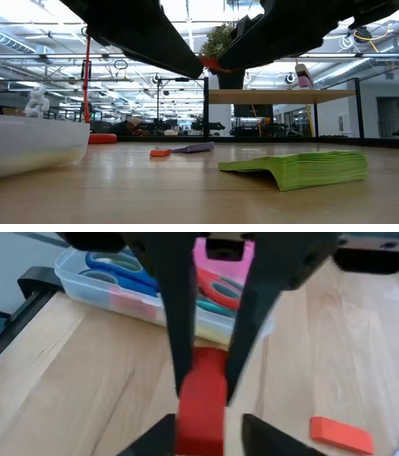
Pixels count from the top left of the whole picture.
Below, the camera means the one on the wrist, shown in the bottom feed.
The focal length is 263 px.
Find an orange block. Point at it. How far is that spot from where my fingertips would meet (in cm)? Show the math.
Where the fingertips would meet: pixel (208, 424), depth ≈ 10.9 cm
Orange block: pixel (340, 434), depth ≈ 21.4 cm
Ahead = object depth − fingertip depth = 21.4 − 10.9 = 10.5 cm
Right of the fingertips ≈ 11.9 cm
Down from the fingertips ≈ 2.7 cm
Total distance = √(ahead² + right² + down²) = √(10.5² + 11.9² + 2.7²) = 16.1 cm
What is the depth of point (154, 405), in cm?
21.5
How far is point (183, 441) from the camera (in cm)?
10.4
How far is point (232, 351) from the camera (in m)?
0.114
